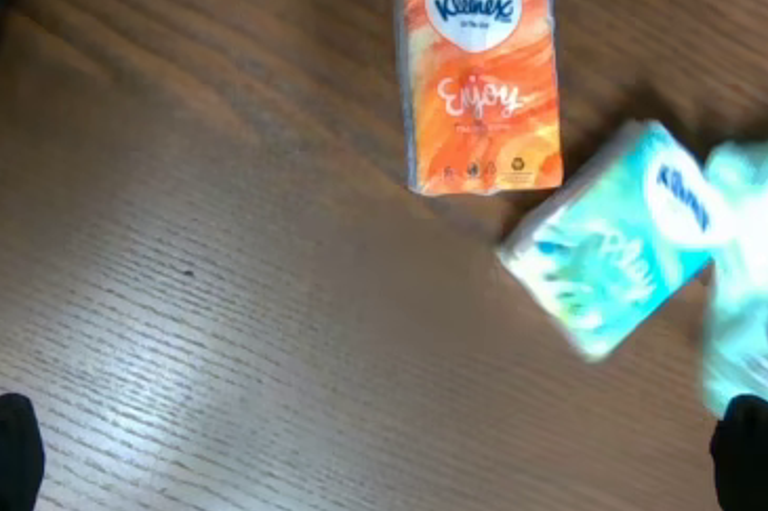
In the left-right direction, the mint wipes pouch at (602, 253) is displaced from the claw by 8.2 cm right.
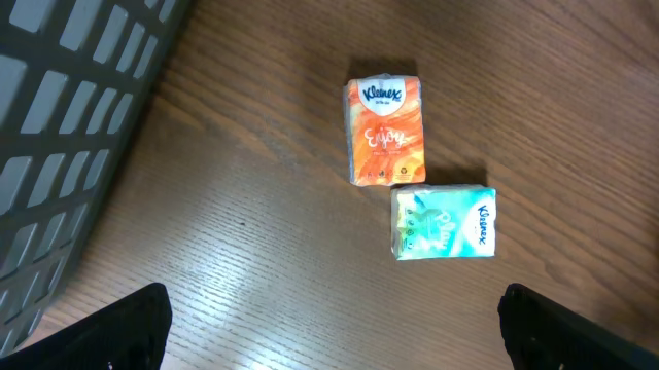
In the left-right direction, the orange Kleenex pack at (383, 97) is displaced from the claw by 3.6 cm right.
